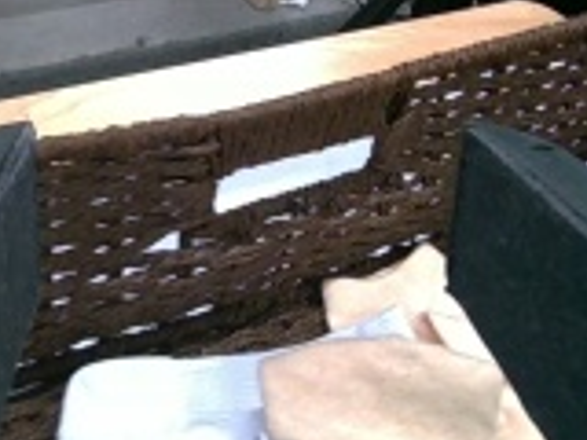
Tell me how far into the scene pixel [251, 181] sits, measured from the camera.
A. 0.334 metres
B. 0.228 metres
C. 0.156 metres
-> A
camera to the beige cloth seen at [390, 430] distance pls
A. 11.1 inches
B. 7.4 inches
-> A
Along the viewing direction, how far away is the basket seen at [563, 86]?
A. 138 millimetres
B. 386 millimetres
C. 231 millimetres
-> B
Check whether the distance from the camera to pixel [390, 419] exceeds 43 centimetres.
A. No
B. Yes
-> A
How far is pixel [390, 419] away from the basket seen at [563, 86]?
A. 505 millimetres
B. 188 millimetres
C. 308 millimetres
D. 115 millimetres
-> B
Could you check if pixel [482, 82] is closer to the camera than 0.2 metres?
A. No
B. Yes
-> A
